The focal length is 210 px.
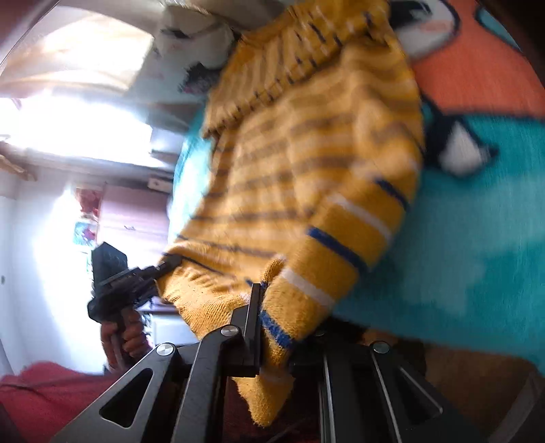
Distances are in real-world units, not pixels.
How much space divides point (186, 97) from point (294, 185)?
544 millimetres

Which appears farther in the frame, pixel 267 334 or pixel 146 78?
pixel 146 78

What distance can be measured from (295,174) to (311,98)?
76 millimetres

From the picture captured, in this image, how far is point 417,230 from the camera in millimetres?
94

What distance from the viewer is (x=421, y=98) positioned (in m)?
0.079

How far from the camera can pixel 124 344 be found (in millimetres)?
209

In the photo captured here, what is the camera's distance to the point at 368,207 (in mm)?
80

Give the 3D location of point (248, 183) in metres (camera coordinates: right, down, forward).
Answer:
(-0.023, -0.054, 0.221)

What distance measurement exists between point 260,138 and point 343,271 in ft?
0.622

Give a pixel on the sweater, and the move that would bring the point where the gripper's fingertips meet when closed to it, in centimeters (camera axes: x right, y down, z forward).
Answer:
(313, 163), offset (3.0, -8.6, 1.2)

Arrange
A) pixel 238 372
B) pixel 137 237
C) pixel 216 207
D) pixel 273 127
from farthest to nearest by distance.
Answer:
pixel 137 237 → pixel 216 207 → pixel 273 127 → pixel 238 372

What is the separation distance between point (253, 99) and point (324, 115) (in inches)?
5.89

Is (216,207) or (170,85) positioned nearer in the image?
(216,207)

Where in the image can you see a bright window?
(78, 125)

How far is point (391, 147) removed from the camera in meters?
0.083

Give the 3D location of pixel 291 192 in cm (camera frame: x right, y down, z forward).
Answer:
(1.7, -3.2, 16.2)

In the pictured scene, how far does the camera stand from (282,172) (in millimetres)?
175

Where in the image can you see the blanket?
(469, 245)

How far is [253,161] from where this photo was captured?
22.3 centimetres

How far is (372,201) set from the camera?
0.262 ft
